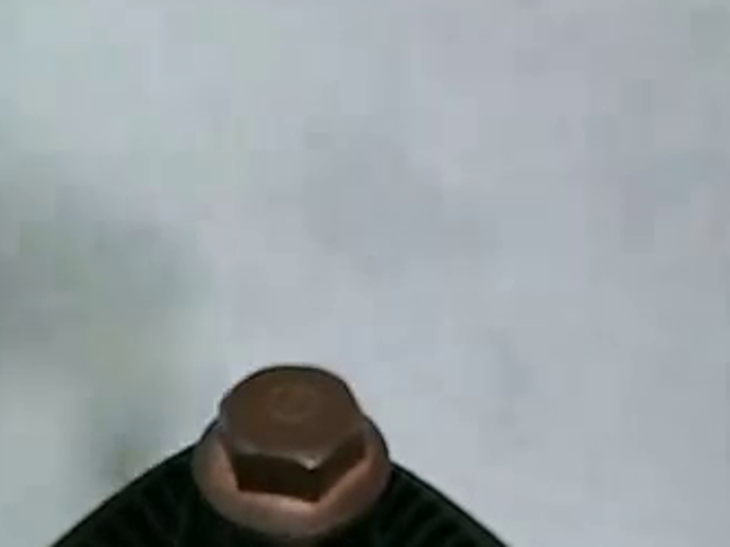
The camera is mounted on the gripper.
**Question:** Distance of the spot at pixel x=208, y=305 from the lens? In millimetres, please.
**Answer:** 139 mm

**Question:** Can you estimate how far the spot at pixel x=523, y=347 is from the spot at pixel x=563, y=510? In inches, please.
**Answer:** 1.4 in

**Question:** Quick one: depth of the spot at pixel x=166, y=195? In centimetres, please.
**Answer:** 13.0 cm

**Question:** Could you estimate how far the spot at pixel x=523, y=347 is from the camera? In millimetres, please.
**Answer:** 147 mm

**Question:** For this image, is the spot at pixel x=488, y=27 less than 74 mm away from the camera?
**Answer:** no

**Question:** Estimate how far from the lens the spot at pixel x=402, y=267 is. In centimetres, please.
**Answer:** 13.8 cm

